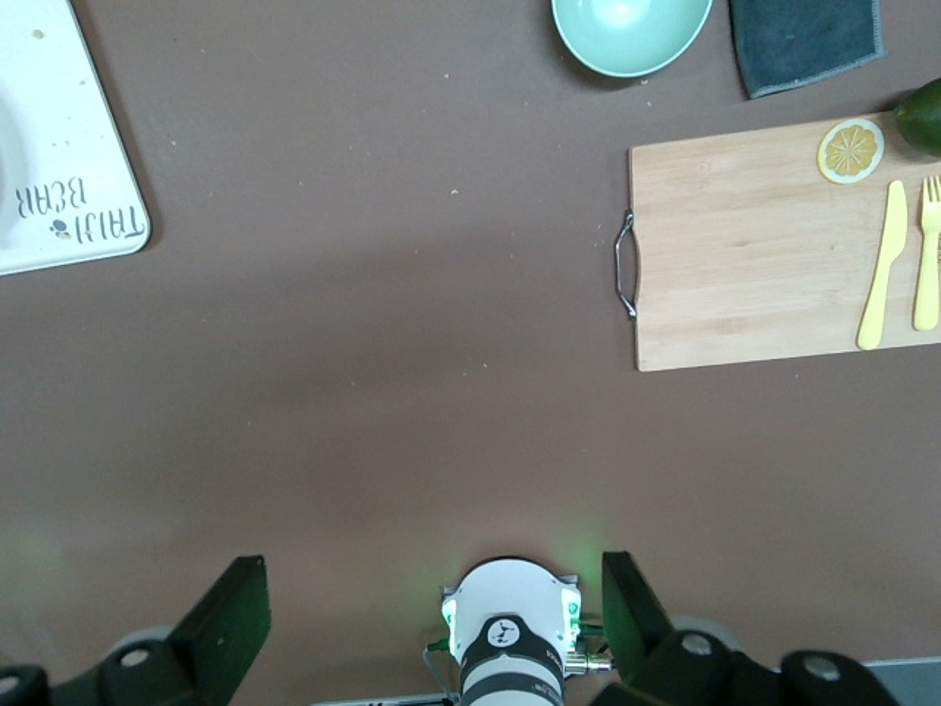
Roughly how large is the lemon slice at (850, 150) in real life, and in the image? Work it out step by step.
Actual size ≈ 5.8 cm
Endpoints: (850, 119), (850, 183)
Size in pixels = 183 - 119 = 64 px
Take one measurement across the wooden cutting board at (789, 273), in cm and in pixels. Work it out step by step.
Actual size ≈ 23.6 cm
Endpoints: (776, 128), (797, 355)
Size in pixels = √((797 - 776)² + (355 - 128)²) = 228 px
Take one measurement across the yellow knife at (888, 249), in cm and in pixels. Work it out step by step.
Actual size ≈ 16.6 cm
Endpoints: (868, 349), (902, 186)
Size in pixels = √((902 - 868)² + (349 - 186)²) = 167 px
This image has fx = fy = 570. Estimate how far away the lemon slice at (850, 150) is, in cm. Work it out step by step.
Distance from the camera = focal length × actual size / size in pixels = 570 × 5.8 / 64 = 51.7 cm
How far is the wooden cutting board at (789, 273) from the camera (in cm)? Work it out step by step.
Distance from the camera = focal length × actual size / size in pixels = 570 × 23.6 / 228 = 59.0 cm
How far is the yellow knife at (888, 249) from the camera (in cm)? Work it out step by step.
Distance from the camera = focal length × actual size / size in pixels = 570 × 16.6 / 167 = 56.7 cm
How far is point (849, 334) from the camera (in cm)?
60.0
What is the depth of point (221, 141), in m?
0.579
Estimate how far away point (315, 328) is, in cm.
64.4
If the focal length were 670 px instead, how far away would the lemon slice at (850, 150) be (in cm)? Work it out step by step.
Distance from the camera = focal length × actual size / size in pixels = 670 × 5.8 / 64 = 60.7 cm
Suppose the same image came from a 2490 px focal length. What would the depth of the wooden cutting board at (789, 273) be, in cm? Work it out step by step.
Distance from the camera = focal length × actual size / size in pixels = 2490 × 23.6 / 228 = 257.7 cm
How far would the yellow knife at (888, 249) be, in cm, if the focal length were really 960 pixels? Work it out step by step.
Distance from the camera = focal length × actual size / size in pixels = 960 × 16.6 / 167 = 95.4 cm
